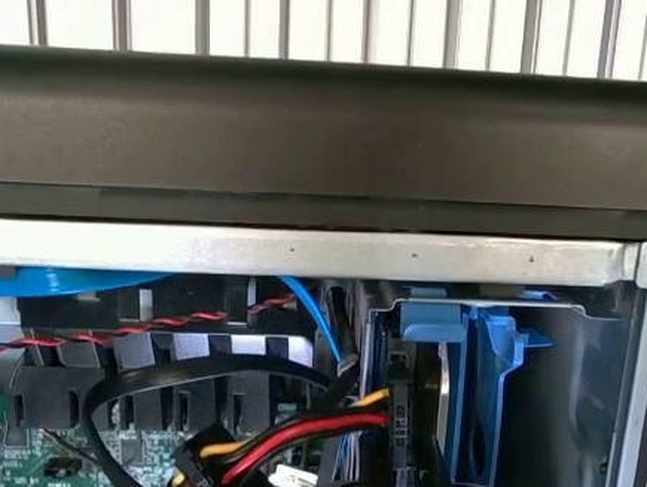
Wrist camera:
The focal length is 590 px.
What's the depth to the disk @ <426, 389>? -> 15.9 cm.
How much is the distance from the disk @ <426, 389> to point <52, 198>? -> 10.5 cm.
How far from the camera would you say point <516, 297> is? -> 15.2 cm.
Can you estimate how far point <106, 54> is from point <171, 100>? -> 2.1 cm.
